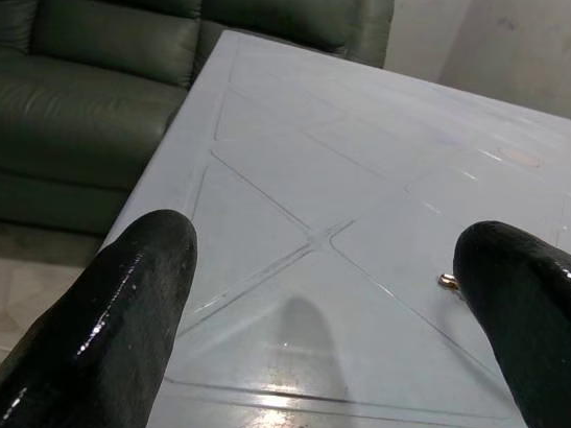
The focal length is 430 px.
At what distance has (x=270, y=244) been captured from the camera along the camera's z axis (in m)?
0.21

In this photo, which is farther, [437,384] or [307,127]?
[307,127]

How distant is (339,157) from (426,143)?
5.75 inches

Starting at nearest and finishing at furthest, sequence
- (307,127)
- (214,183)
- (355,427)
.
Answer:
(355,427), (214,183), (307,127)

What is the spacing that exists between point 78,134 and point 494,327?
101.8 cm

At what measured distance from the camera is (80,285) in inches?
2.69

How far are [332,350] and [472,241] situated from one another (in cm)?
8.8

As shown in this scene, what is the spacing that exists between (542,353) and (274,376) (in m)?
0.10

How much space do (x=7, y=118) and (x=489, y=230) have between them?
107.2cm

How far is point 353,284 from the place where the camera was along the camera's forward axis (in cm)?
20.2

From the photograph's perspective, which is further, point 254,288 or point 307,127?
point 307,127

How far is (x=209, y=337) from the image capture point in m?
0.15

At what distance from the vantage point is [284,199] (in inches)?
9.93

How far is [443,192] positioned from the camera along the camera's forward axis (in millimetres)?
330

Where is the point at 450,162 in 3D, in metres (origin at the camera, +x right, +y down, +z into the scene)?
(0.161, -0.050, 0.401)

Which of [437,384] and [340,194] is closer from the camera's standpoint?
[437,384]

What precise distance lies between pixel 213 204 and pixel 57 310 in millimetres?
167

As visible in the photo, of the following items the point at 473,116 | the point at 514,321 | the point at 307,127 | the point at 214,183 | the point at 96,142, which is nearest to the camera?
the point at 514,321

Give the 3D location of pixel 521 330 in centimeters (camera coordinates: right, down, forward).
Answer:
(4.3, 2.1, 7.6)

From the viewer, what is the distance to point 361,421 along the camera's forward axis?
0.14 metres

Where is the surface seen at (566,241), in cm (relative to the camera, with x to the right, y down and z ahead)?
(21.1, 2.1, 30.8)

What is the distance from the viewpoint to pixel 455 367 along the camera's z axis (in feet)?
0.56

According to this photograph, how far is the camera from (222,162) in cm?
27.4
